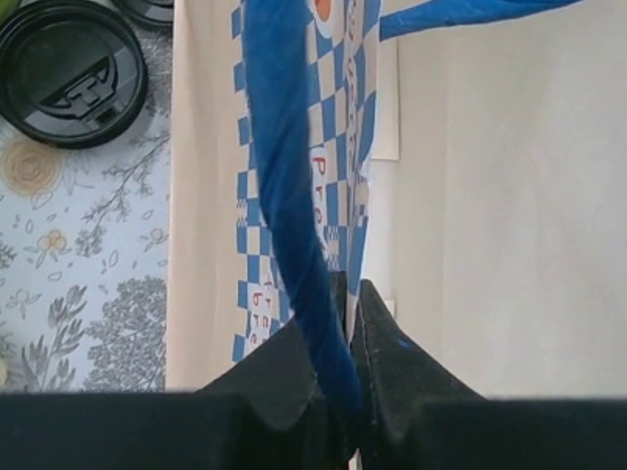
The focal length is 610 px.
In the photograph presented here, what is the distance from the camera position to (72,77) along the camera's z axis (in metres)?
0.385

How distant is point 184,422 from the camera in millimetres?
33

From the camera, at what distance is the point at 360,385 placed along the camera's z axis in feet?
0.275

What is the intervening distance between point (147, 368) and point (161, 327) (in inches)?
1.10

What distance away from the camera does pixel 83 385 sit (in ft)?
1.346

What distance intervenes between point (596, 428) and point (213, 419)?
20mm

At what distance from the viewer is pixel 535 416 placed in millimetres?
32

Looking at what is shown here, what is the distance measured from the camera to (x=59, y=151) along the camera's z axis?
16.09 inches

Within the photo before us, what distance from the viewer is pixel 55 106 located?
1.251 feet

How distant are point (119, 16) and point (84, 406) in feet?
1.300

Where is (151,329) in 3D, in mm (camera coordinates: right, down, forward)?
(-106, 62, 412)

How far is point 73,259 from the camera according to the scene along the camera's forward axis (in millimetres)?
410

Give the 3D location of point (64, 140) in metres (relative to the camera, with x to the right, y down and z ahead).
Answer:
(-0.150, -0.057, 0.376)

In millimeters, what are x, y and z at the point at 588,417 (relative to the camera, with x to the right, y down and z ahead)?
(15, 10, 32)

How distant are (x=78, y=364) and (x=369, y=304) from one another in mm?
340

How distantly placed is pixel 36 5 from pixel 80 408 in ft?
1.329

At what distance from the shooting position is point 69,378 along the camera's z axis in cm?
41.0
